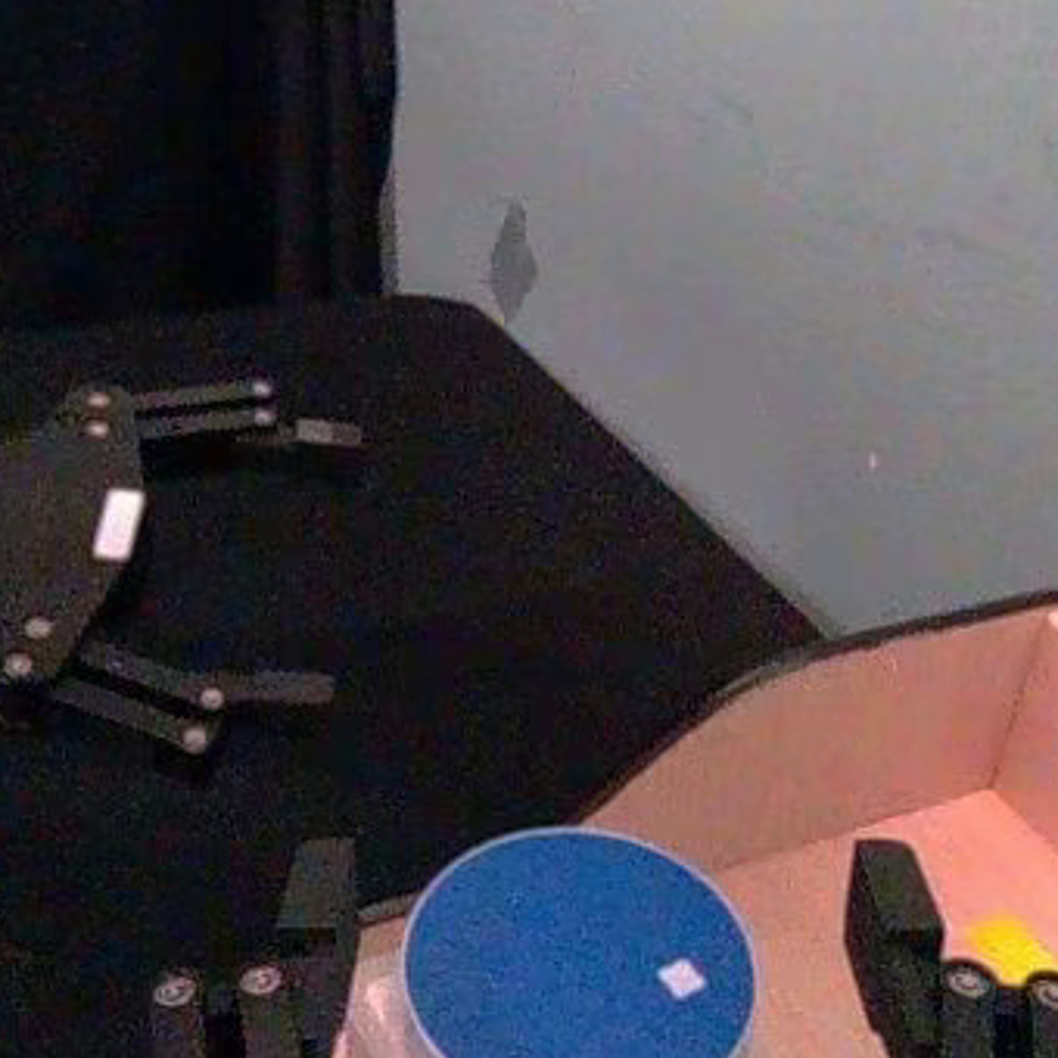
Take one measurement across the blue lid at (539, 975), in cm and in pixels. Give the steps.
Actual size ≈ 5.0 cm
Opposite edges: (406, 975), (751, 975)
Size in the image = 751 - 406 = 345 px
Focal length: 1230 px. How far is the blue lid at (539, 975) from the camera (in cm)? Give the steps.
Distance from the camera = focal length × actual size / size in the image = 1230 × 5.0 / 345 = 17.8 cm
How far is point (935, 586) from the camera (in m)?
0.45
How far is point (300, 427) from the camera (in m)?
0.33
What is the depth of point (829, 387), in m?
0.49
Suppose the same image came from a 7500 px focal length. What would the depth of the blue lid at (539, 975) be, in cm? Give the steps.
Distance from the camera = focal length × actual size / size in the image = 7500 × 5.0 / 345 = 108.7 cm
